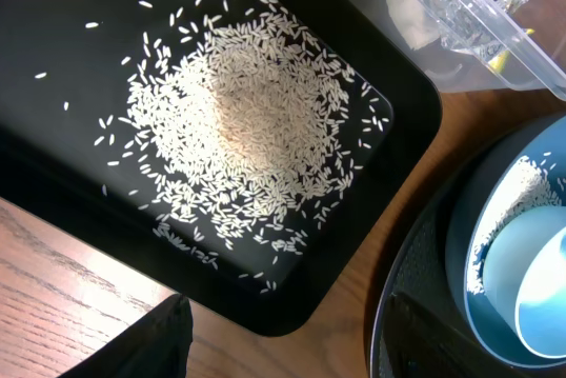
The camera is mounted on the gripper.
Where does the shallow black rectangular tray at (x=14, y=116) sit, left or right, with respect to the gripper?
left
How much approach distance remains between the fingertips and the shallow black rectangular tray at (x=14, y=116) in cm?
12
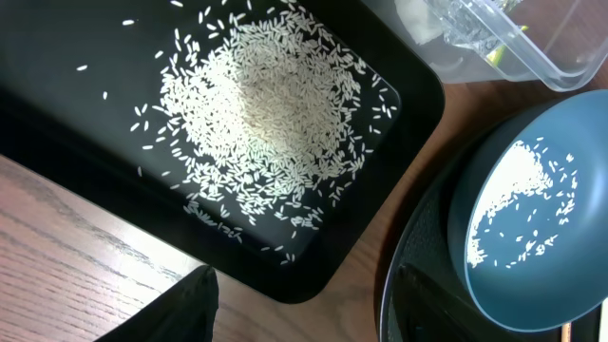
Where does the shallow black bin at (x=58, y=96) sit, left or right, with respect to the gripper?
left
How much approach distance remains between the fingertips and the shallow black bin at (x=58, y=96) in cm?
12
